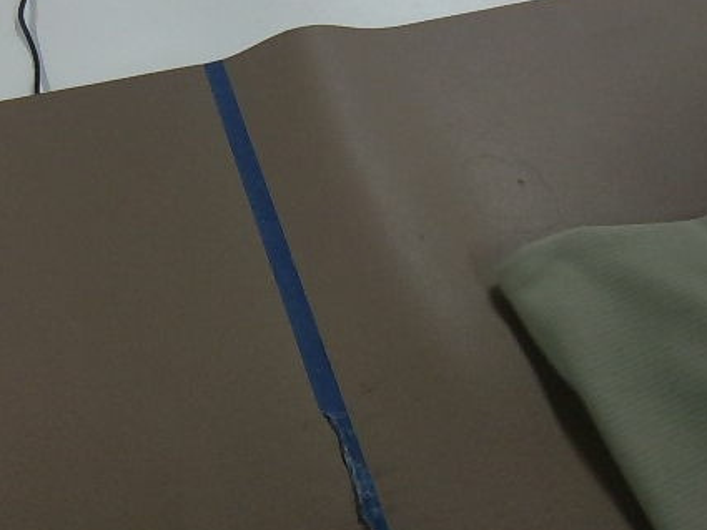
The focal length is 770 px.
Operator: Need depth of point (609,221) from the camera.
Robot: Roughly 35.7 centimetres.
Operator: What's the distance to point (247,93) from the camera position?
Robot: Somewhere near 38.5 centimetres.
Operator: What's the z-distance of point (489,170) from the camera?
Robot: That's 36.9 centimetres.
